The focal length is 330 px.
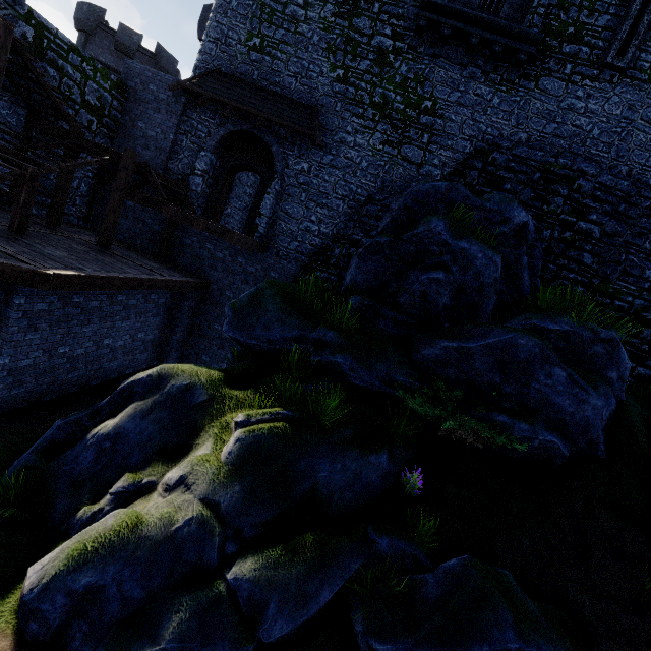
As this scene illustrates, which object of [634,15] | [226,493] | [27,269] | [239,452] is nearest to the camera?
[226,493]

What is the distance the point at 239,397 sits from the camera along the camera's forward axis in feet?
22.5

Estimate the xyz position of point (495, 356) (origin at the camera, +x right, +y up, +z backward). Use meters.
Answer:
(3.87, -0.70, -7.39)

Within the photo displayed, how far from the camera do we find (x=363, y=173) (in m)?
12.4

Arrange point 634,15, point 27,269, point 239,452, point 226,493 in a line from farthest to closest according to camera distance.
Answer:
point 634,15 > point 27,269 > point 239,452 > point 226,493

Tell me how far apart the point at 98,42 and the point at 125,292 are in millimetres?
27658

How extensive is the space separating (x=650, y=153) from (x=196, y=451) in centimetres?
1642

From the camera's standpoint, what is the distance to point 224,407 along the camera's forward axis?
6.60 meters

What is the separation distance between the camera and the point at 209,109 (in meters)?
13.1

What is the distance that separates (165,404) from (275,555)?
344cm

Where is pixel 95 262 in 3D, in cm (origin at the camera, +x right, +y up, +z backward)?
(-646, 175, -912)

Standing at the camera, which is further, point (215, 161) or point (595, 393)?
point (215, 161)

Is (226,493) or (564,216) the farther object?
(564,216)

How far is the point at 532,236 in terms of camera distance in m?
10.0

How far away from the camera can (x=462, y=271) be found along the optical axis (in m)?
8.55

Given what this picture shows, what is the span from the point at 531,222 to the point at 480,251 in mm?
2850

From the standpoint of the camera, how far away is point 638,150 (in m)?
11.0

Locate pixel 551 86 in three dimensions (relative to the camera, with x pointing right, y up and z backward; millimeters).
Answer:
(7806, 8227, -11227)

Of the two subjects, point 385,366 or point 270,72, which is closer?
point 385,366

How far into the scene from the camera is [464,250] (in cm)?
853

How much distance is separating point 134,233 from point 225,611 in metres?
14.1

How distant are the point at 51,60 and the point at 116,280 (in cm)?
828

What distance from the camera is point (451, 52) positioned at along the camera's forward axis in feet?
38.0
